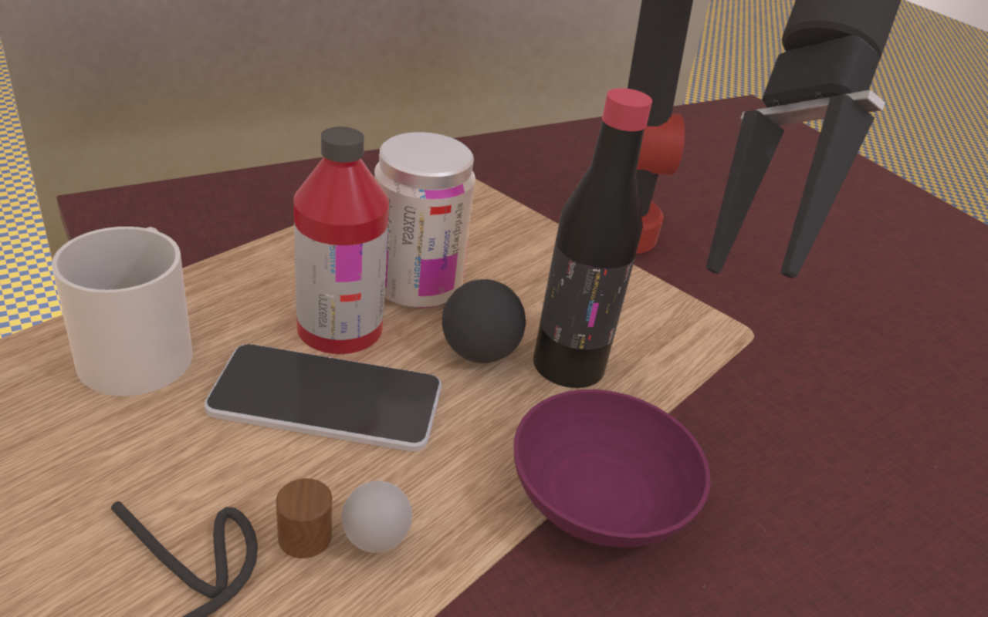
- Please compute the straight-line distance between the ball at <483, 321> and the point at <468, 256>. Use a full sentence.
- A string stretched from the ball at <483, 321> to the point at <468, 256> would measure 17.8 centimeters.
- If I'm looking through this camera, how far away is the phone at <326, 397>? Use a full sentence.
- The depth at the phone at <326, 397> is 61.0 centimeters.
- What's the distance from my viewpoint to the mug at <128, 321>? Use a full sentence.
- Seen from the camera, the mug at <128, 321> lies at a depth of 56.3 centimeters.
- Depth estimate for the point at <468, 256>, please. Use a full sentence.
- From where the picture was taken, the point at <468, 256> is about 79.8 centimeters away.
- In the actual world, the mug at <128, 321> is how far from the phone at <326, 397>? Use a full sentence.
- The direct distance between the mug at <128, 321> and the phone at <326, 397> works out to 14.4 centimeters.
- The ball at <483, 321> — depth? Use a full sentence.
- The distance from the camera to the ball at <483, 321> is 63.1 centimeters.
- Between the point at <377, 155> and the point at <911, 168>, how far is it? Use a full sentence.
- The point at <911, 168> and the point at <377, 155> are 253.7 centimeters apart.
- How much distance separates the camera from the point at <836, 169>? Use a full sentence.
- Relative to the camera, the point at <836, 169> sits at a depth of 50.0 centimeters.
